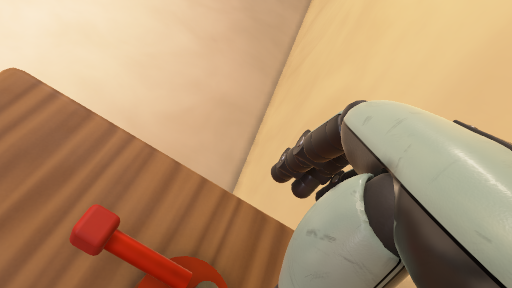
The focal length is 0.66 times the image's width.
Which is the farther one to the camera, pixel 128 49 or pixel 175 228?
pixel 128 49

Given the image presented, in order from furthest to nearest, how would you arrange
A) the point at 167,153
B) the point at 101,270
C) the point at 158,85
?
the point at 158,85 > the point at 167,153 > the point at 101,270

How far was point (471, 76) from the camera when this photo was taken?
1.408 ft

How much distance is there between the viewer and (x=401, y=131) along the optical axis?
93 mm

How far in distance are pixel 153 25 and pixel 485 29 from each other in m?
1.442

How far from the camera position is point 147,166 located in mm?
288

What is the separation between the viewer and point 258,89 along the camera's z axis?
173.1cm

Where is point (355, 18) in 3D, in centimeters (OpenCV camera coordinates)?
(32.5, -41.0, 112.3)

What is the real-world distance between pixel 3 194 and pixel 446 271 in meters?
0.257

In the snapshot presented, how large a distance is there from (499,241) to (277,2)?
99.93 inches

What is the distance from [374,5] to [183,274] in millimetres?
1025

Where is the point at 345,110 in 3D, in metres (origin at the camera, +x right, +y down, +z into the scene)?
(0.037, -0.014, 0.142)

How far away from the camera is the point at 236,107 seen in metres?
1.574

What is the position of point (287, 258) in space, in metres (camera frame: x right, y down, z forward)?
(0.009, 0.034, 0.101)

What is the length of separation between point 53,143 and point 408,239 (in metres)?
0.264

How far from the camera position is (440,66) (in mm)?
506

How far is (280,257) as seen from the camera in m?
0.304

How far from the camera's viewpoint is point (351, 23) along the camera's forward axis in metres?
1.133

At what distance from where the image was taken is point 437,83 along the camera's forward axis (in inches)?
19.20

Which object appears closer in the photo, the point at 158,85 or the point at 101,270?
the point at 101,270

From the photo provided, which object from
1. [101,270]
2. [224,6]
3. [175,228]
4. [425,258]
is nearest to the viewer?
[425,258]

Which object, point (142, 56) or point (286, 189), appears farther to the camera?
point (142, 56)

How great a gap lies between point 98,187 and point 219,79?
1.408 m
